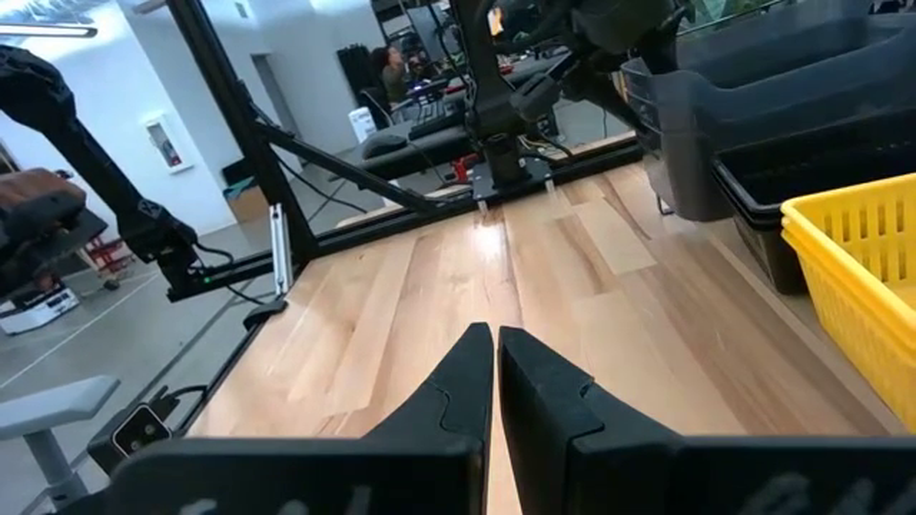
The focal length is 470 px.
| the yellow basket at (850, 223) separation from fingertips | 22 centimetres |
